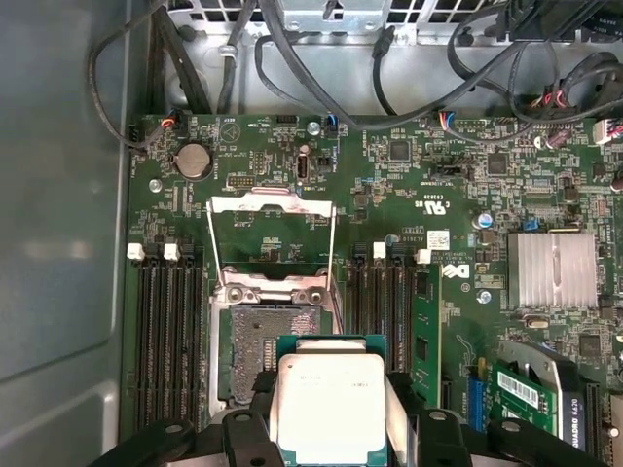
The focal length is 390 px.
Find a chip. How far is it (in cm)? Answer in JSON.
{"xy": [399, 148], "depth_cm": 23.0}
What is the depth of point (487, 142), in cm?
21.7
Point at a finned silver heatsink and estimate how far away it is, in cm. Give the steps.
Position in the image: (552, 267)
Endpoints: (509, 271), (596, 269)
Size in the image = sqrt((596 - 509)^2 + (271 - 269)^2) = 87 px
Physical size: about 4.6 cm
Distance = focal length * physical size / size in the image = 390 * 4.6 / 87 = 20.6 cm
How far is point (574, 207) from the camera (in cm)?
22.5
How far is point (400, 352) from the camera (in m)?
0.22
